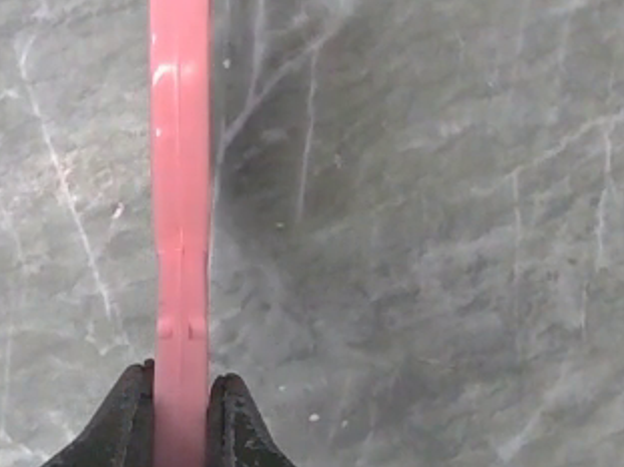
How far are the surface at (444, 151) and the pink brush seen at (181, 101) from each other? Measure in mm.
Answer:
175 mm
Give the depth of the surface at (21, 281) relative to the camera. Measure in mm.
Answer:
294 mm
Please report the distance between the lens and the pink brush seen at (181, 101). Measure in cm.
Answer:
14.2 cm
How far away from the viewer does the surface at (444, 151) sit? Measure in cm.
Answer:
30.5 cm
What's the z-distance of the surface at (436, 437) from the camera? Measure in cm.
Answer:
30.7 cm
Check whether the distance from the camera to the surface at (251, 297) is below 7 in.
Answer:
No
